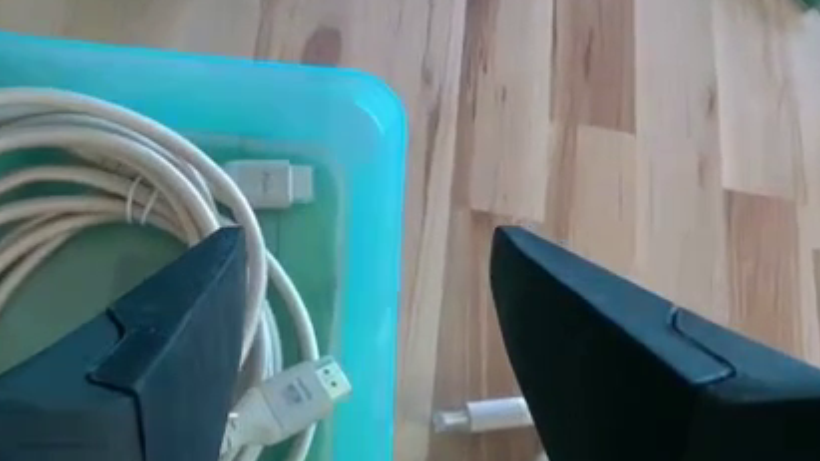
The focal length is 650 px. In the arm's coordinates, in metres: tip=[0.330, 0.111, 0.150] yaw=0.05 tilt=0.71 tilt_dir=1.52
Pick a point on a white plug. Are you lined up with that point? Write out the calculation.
White plug: pixel (290, 402)
Where the gripper would land, going straight down: (312, 322)
Error right in the picture: about -0.009 m
Error up in the picture: about -0.028 m
Picture right, in the arm's axes = (cos(yaw), sin(yaw)) = (cos(0.05), sin(0.05)) = (0.999, 0.050)
Picture up, in the arm's axes = (-sin(yaw), cos(yaw)) = (-0.050, 0.999)
Move = error right * picture right + error up * picture up = -0.009 * (0.999, 0.050) + (-0.028) * (-0.050, 0.999) = (-0.008, -0.028) m
Goal = tip + move = (0.330, 0.111) + (-0.008, -0.028) = (0.322, 0.083) m
Distance to move = sqrt((-0.008)^2 + (-0.028)^2) = 0.029 m
Lined up (within 0.02 m)? 0.029 >= 0.02, so no
